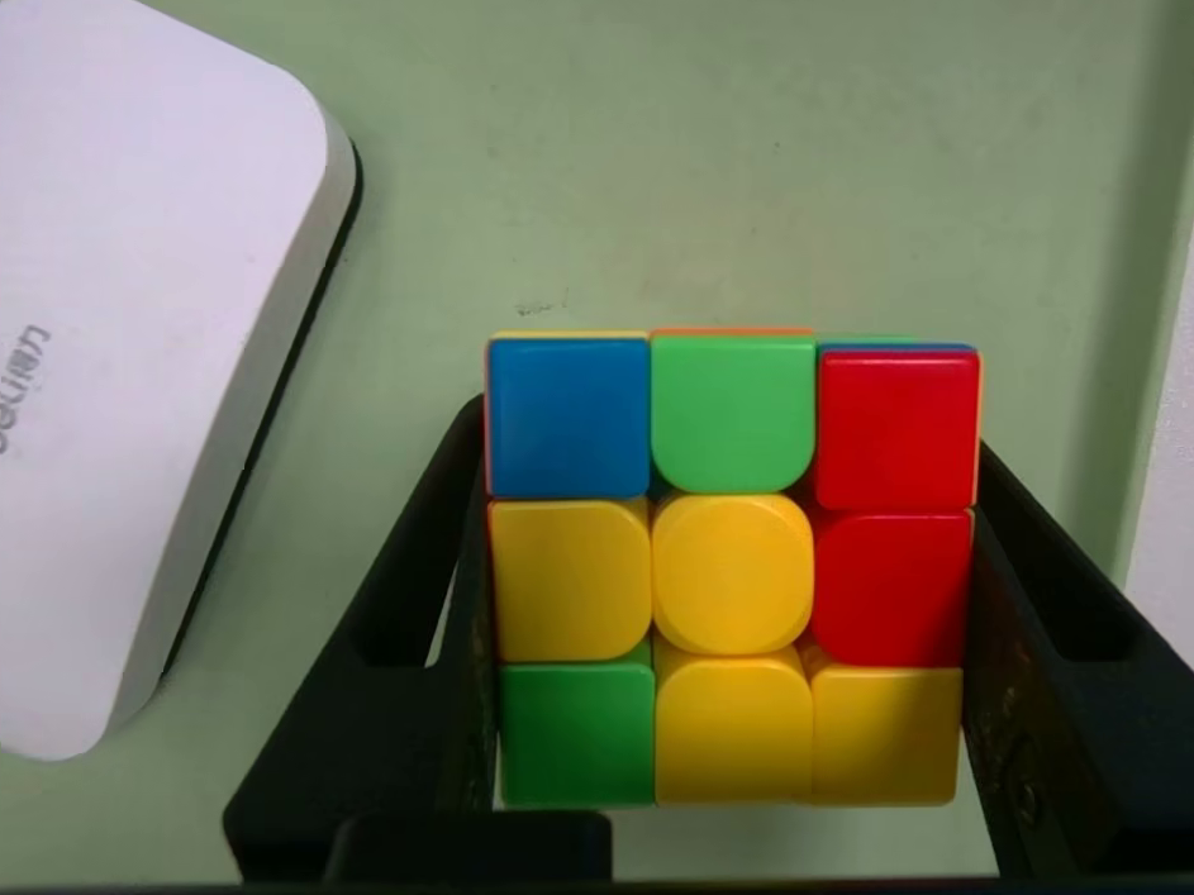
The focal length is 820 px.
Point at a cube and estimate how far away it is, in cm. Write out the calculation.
Location: (732, 565)
Edges: (653, 576), (815, 573)
Apparent size = sqrt((815 - 653)^2 + (576 - 573)^2) = 162 px
True size: about 2.0 cm
Depth = focal length * true size / apparent size = 820 * 2.0 / 162 = 10.1 cm
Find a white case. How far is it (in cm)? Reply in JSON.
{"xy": [67, 414], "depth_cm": 13.1}
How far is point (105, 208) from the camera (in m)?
0.130
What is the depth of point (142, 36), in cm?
13.0
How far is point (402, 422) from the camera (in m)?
0.160
